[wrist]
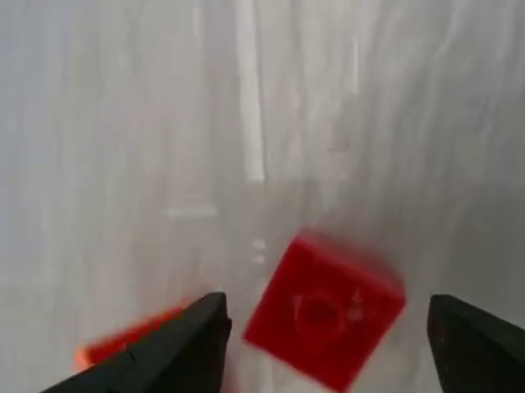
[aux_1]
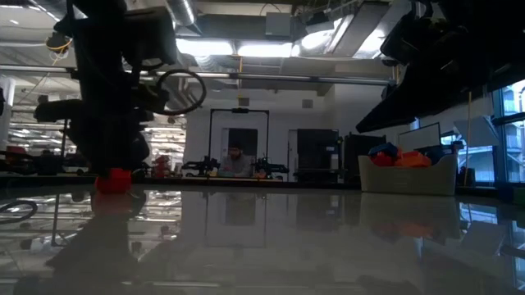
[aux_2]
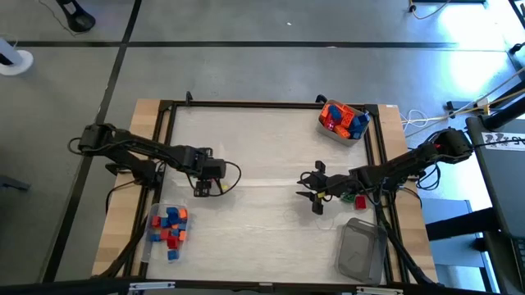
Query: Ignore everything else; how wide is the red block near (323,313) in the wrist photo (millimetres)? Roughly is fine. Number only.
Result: 33
